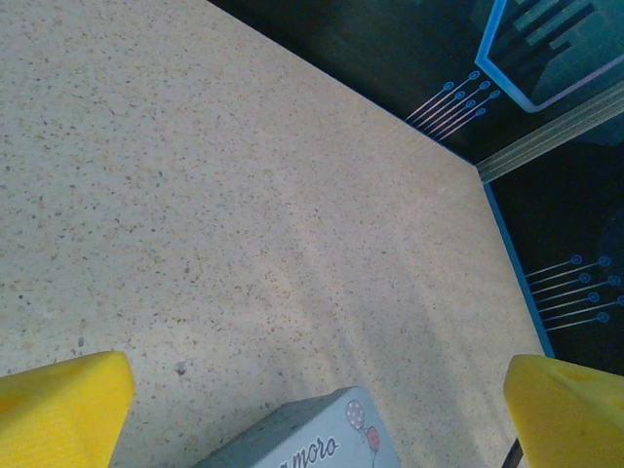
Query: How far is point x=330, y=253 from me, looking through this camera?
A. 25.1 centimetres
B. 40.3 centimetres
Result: B
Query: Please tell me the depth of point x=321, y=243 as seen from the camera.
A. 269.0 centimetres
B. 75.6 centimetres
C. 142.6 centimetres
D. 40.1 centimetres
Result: D
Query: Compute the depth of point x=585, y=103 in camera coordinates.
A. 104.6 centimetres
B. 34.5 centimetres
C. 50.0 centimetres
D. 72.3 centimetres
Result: D
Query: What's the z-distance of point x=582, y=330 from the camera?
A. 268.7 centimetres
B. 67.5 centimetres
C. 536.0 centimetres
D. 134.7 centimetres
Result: B
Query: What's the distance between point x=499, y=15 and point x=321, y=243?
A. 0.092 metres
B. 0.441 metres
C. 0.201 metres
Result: B
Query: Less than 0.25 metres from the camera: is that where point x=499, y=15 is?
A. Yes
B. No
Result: B
